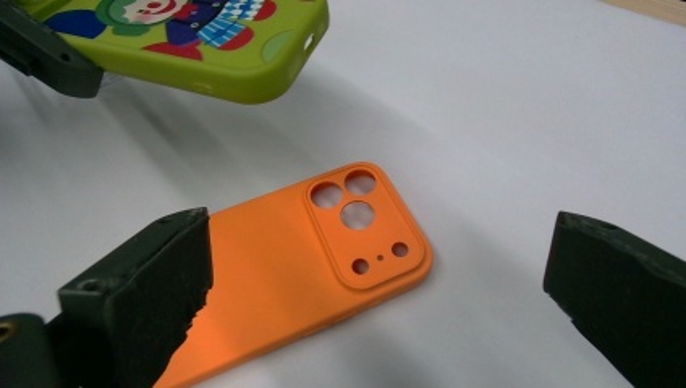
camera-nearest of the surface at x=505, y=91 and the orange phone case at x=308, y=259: orange phone case at x=308, y=259
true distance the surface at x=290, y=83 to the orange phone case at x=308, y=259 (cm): 7.8
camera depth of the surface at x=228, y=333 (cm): 14.6
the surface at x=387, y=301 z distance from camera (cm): 16.2
